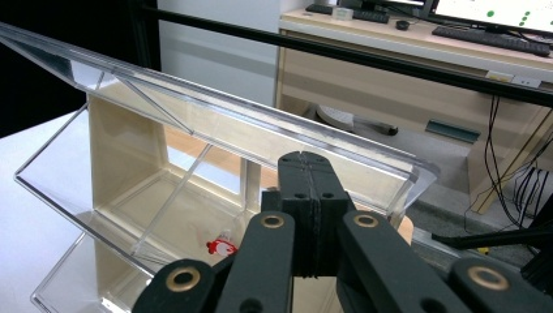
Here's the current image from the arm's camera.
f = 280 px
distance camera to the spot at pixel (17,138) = 594 mm
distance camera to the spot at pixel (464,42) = 1252 mm
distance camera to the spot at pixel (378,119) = 1460 mm
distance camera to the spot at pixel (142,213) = 293 mm
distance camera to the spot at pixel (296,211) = 81 mm
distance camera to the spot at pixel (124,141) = 293 mm
